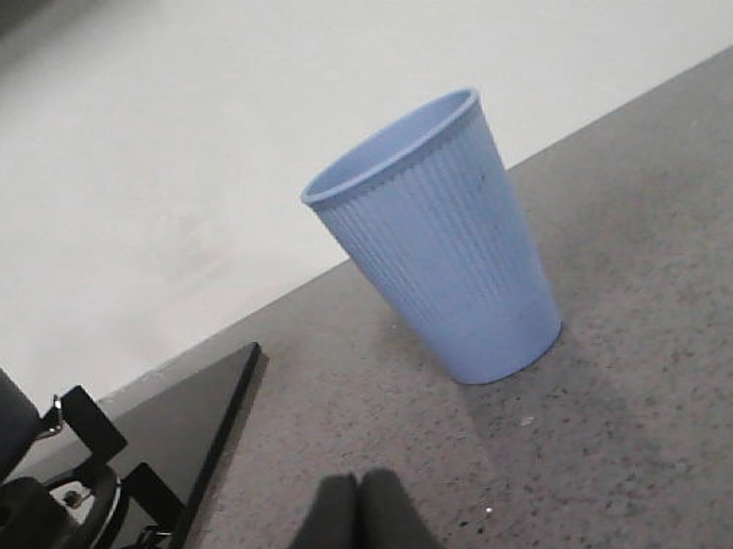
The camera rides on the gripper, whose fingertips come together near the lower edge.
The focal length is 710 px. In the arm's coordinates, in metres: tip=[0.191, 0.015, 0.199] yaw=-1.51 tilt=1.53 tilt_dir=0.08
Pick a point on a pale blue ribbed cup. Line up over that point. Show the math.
Pale blue ribbed cup: pixel (441, 239)
Spot straight below the gripper: below the image
Gap right in the image ≈ 0.025 m
Gap up in the image ≈ 0.165 m
Image right, in the arm's axes = (cos(yaw), sin(yaw)) = (cos(-1.51), sin(-1.51)) = (0.061, -0.998)
Image up, in the arm's axes = (-sin(yaw), cos(yaw)) = (0.998, 0.061)
Move = gap right × image right + gap up × image up = 0.025 × (0.061, -0.998) + 0.165 × (0.998, 0.061) = (0.166, -0.015) m
Target = tip + move = (0.191, 0.015) + (0.166, -0.015) = (0.357, 0.000) m
Distance to move = √(0.166² + (-0.015)²) = 0.167 m
Lined up before moving (within 0.02 m)? 0.167 ≥ 0.02, so no
